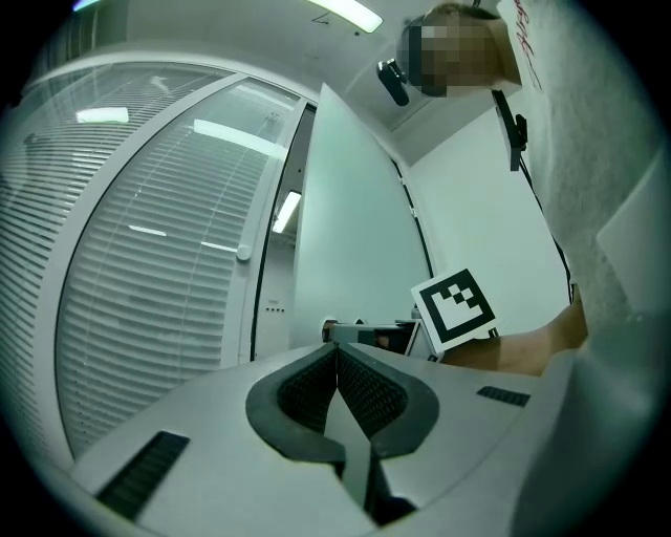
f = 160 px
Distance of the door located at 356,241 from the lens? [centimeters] I'd estimate 55.0 centimeters.
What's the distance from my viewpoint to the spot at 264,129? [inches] Roughly 18.4 inches from the viewpoint.
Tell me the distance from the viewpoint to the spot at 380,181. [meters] 0.852 meters or so.
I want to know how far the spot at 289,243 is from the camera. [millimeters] 4312 millimeters from the camera.
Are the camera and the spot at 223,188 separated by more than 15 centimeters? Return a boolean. True
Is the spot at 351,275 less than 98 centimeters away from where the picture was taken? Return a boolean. True
